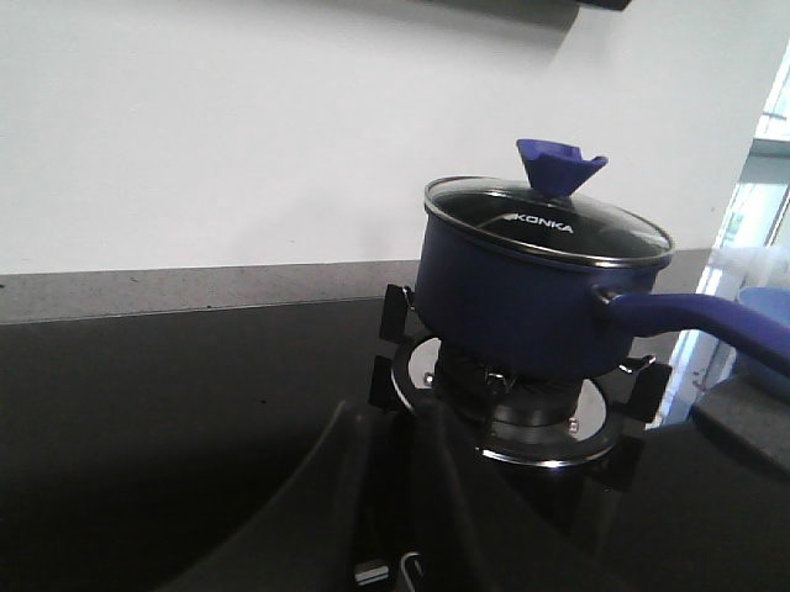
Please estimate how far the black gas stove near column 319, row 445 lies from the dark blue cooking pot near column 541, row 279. 27.8 centimeters.
